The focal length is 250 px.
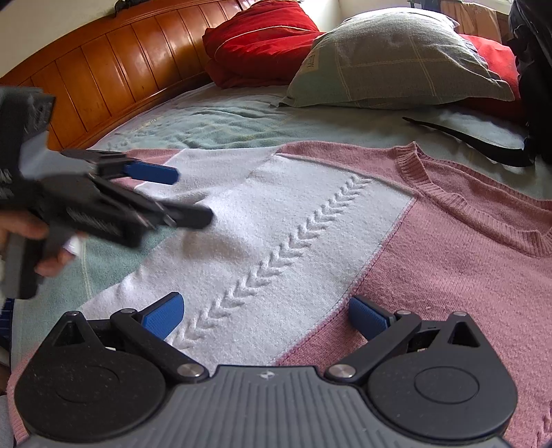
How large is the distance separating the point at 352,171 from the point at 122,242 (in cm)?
21.8

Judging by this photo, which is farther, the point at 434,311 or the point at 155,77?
the point at 155,77

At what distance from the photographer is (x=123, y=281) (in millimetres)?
201

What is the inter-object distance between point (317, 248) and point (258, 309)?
61 mm

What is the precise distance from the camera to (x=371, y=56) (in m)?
0.35

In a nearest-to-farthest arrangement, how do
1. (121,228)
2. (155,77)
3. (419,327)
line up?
(419,327) → (121,228) → (155,77)

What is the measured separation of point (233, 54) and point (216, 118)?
0.39m

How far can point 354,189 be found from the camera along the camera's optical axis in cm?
22.6

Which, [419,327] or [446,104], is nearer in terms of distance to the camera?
[419,327]

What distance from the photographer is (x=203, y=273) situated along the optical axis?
190 millimetres

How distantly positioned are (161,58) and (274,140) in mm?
977

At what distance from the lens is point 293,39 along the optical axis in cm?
66.6

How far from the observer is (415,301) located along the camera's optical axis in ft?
0.43

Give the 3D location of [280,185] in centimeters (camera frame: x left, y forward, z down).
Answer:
(-1.3, 25.4, -5.1)

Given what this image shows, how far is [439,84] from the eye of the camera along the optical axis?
0.945 ft

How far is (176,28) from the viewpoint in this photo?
85.3cm

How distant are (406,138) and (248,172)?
217 millimetres

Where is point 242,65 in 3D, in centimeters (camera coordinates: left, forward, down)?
(8.3, 69.0, -54.7)

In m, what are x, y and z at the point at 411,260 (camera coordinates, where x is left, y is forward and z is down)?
(-0.097, 0.154, 0.016)

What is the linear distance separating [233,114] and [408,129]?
14.24 inches

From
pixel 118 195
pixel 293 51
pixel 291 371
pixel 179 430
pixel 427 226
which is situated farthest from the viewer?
pixel 293 51

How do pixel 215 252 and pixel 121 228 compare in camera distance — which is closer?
pixel 121 228

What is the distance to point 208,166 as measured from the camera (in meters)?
0.33
